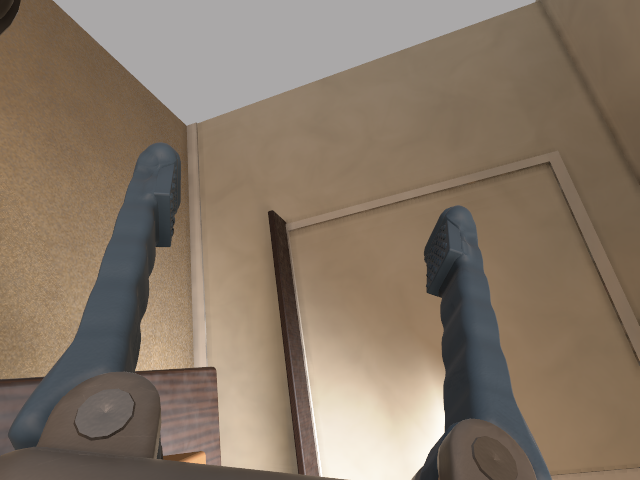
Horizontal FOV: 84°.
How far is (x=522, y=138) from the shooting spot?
2.10 metres

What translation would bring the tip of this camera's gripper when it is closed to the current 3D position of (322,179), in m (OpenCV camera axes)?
(0.021, -0.395, 2.233)

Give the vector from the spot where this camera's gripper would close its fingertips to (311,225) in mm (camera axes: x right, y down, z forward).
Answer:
(-52, -77, 2147)

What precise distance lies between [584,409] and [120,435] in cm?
216.3

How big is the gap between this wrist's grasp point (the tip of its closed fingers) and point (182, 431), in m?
0.99

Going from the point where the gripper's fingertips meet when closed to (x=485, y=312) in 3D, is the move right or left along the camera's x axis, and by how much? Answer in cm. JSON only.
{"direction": "right", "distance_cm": 5.9}

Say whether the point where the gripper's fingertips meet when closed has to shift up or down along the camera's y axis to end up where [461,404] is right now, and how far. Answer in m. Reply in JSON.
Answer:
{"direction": "down", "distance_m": 0.062}

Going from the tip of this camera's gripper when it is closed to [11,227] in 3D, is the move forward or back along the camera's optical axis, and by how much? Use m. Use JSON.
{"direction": "forward", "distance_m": 1.220}

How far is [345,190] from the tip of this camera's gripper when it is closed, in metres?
2.19

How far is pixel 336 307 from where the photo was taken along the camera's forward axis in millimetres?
2119

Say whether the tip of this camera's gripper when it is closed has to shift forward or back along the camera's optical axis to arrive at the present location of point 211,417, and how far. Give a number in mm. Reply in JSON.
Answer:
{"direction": "forward", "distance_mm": 883}

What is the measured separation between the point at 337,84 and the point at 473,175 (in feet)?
3.97

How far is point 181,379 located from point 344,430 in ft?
4.09

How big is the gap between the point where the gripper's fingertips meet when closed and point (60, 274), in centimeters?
178.4

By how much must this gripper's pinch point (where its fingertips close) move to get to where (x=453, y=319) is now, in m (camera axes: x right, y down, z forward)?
(0.051, 0.046, -0.052)

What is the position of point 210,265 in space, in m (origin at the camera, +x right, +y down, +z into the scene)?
(-0.764, 0.178, 2.462)

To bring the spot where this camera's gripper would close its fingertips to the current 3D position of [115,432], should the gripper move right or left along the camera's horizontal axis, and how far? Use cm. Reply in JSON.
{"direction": "left", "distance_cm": 3.1}

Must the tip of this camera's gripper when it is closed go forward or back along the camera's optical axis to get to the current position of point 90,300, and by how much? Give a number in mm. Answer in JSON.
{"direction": "back", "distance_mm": 90}

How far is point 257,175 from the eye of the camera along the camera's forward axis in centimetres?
257.4

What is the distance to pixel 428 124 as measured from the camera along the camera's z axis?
230.3cm
